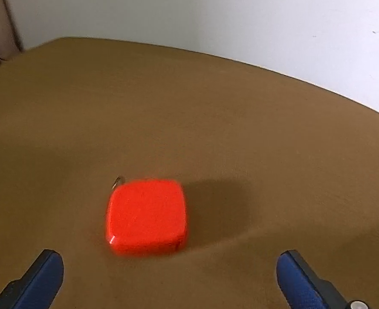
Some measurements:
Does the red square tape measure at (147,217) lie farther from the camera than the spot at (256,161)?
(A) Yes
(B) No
(B)
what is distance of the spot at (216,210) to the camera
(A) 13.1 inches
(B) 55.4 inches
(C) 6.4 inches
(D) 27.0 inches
(C)
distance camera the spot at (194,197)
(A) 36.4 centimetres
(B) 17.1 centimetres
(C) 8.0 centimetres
(B)
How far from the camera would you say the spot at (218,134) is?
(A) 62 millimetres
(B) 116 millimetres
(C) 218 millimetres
(C)
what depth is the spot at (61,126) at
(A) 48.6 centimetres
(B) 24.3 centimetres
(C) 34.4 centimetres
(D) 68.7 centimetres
(B)
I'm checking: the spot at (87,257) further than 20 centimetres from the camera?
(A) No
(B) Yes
(A)
